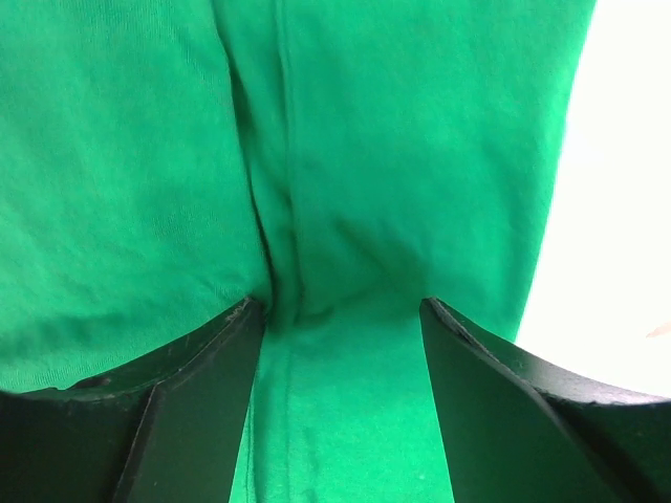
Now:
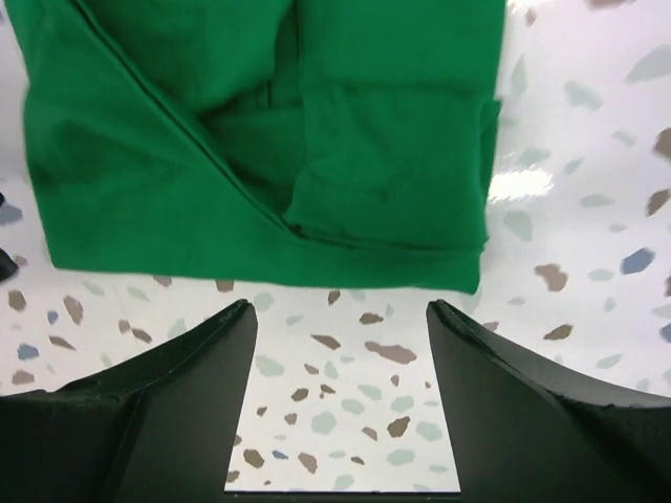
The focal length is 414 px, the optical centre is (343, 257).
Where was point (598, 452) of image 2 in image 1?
on the gripper
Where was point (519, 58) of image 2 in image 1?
out of view
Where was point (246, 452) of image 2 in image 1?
out of view
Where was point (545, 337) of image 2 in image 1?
[647, 337]
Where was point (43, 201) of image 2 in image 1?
out of view
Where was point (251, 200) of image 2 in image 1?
moved
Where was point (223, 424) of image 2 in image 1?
on the gripper
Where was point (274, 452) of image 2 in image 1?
out of view
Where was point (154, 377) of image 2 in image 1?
on the gripper
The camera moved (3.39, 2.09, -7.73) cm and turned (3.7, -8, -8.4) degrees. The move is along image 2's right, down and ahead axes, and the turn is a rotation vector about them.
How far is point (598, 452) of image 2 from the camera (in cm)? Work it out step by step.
Match in image 1: it moves with the camera, so can't triangulate
Depth by eye: about 5.4 cm
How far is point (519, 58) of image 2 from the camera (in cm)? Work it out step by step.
Match in image 1: out of view, so can't triangulate
Depth by eye: about 17.7 cm
